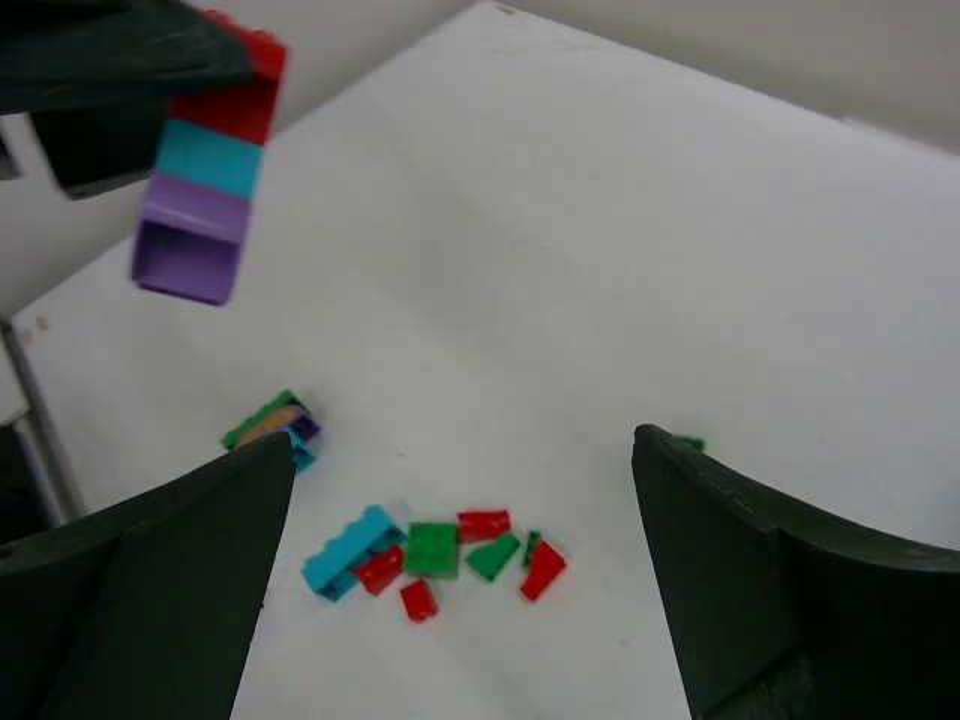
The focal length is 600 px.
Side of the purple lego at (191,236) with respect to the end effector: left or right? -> left
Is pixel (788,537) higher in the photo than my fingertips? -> no
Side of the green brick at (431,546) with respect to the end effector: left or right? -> left
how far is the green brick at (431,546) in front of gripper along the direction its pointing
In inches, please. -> approx. 2.8 inches
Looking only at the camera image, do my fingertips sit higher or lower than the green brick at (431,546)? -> higher
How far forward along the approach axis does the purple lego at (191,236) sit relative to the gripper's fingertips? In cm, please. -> approx. 8.0 centimeters
